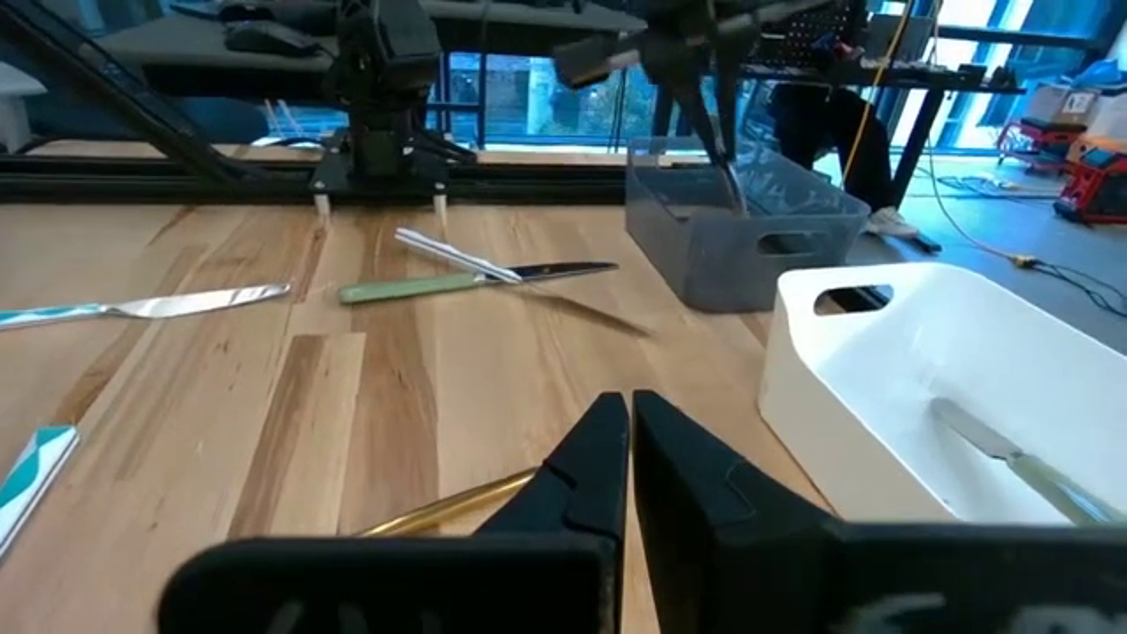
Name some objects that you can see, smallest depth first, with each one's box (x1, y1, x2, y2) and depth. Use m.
1. green handled knife: [930, 398, 1127, 525], 0.203 m
2. gold utensil handle: [357, 468, 537, 537], 0.260 m
3. white plastic bin: [759, 264, 1127, 523], 0.351 m
4. teal and white knife: [0, 284, 291, 329], 0.377 m
5. green handled knife: [338, 262, 618, 305], 0.413 m
6. gray plastic bin: [627, 137, 870, 313], 0.534 m

